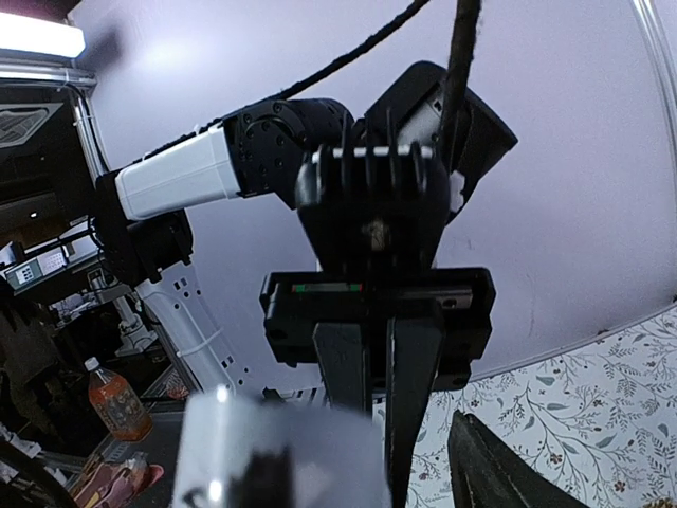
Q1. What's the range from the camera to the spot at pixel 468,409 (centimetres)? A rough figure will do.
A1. Maybe 47 cm.

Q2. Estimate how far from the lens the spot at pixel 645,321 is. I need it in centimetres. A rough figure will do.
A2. 45 cm, roughly.

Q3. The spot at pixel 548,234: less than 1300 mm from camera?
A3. Yes.

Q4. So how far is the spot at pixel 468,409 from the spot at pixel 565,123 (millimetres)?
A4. The distance is about 457 mm.

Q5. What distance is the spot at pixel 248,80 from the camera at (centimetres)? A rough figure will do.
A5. Roughly 52 cm.

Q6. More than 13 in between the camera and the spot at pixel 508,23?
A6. Yes.

